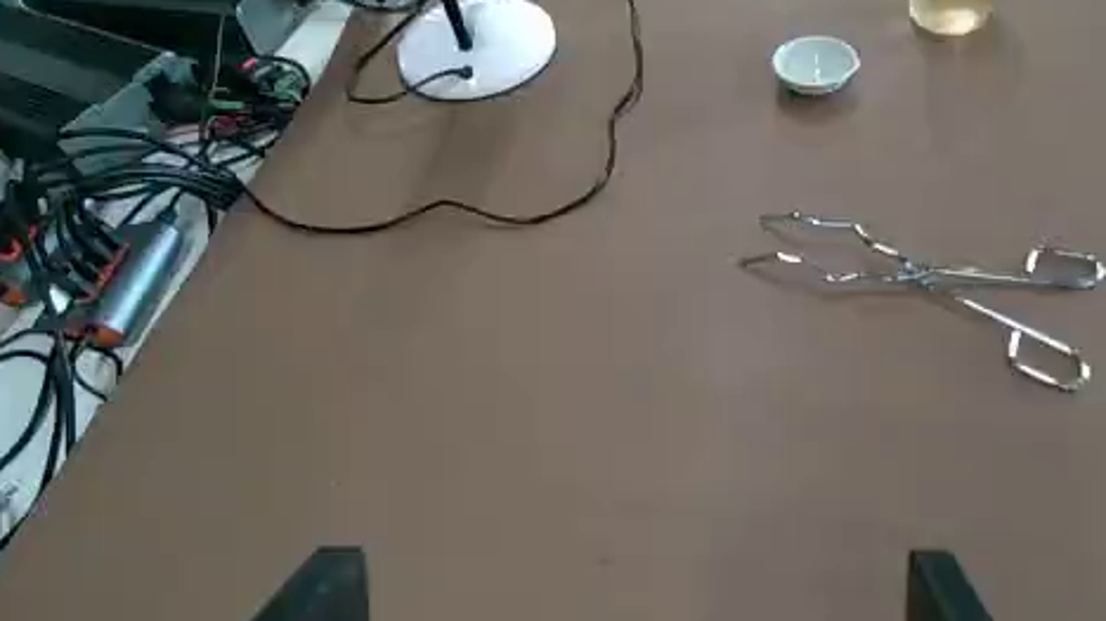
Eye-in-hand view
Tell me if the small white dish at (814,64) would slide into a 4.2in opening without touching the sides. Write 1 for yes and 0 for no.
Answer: 1
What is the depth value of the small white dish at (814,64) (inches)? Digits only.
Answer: 28.9
